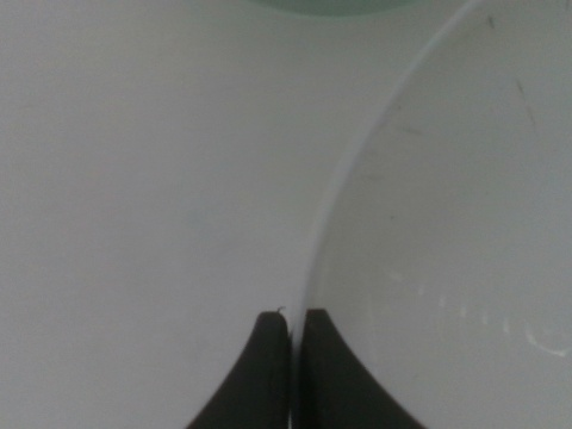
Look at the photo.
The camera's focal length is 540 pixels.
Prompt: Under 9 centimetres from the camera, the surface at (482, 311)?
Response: no

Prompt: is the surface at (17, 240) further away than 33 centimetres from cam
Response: no

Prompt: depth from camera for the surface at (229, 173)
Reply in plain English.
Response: The surface at (229, 173) sits about 22.4 centimetres away.

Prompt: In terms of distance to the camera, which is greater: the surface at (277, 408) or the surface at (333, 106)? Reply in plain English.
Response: Looks like the surface at (333, 106).

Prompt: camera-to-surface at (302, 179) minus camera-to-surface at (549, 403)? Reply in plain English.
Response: 7.9 centimetres, approximately.

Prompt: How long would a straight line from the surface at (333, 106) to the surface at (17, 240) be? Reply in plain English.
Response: About 13.8 centimetres, straight-line.

